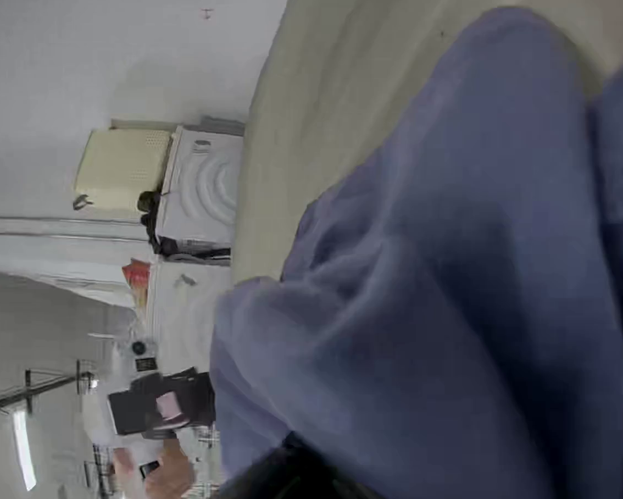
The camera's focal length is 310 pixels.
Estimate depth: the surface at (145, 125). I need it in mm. Roughly 1472 mm.
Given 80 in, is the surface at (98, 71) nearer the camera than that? Yep.
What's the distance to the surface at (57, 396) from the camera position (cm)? 311.2 cm or so.
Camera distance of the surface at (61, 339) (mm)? Somewhere near 3683 mm.
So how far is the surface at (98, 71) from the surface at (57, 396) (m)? roughly 4.369 m
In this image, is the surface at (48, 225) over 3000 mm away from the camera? Nope.
